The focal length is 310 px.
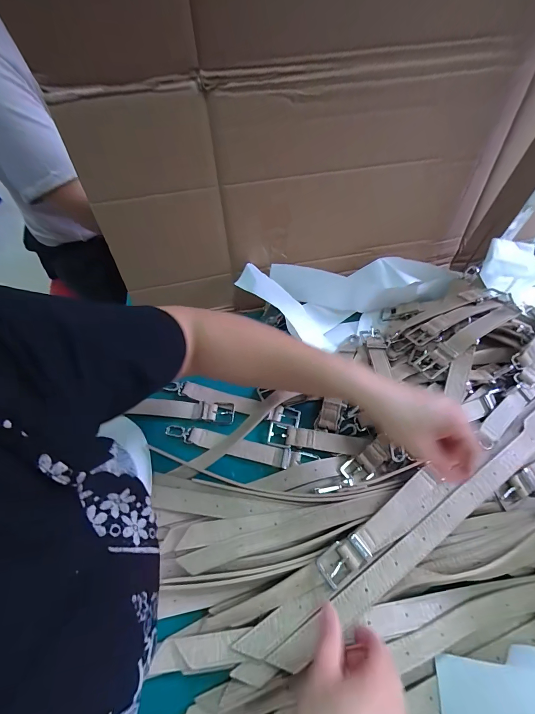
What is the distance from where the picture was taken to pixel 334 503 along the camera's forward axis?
363 millimetres

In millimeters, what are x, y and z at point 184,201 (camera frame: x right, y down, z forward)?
(-118, -219, 445)

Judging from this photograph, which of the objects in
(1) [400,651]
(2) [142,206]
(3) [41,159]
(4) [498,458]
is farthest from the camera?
(3) [41,159]

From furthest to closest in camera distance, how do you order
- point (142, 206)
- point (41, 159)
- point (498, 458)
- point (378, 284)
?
1. point (41, 159)
2. point (378, 284)
3. point (142, 206)
4. point (498, 458)

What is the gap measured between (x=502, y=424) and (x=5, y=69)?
92.7 centimetres

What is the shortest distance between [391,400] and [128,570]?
0.250 meters

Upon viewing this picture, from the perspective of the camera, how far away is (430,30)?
17.60 inches

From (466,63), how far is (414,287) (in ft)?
0.893

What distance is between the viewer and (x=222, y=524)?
0.361 m

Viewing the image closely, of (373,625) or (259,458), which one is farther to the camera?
(259,458)

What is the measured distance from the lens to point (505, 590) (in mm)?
326

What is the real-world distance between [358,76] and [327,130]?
0.195 ft

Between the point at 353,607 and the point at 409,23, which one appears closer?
the point at 353,607

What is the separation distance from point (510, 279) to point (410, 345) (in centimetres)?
19.7

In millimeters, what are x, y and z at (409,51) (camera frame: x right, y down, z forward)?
(162, -348, 359)

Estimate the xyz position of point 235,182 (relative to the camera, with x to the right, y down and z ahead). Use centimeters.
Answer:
(-4.4, -23.8, 43.1)

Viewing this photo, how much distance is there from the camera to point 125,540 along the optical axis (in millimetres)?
238

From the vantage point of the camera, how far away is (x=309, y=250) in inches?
20.89

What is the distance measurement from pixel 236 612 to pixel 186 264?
48.6cm

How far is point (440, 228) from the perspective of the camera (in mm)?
532

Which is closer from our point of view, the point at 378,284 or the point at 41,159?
the point at 378,284

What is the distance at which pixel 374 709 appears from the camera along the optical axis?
0.216m

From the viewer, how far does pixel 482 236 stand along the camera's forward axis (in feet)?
1.775
